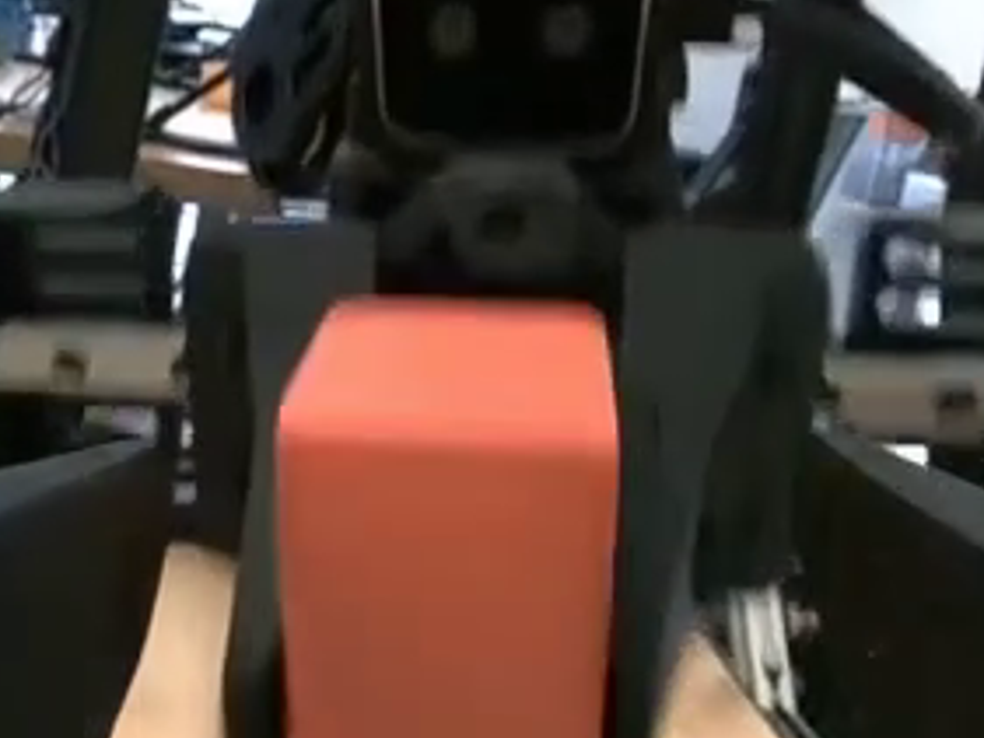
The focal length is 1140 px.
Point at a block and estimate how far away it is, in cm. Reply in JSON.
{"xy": [442, 568], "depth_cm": 10.4}
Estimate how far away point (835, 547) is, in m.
0.096
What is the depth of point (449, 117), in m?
0.185
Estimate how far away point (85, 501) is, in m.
0.089
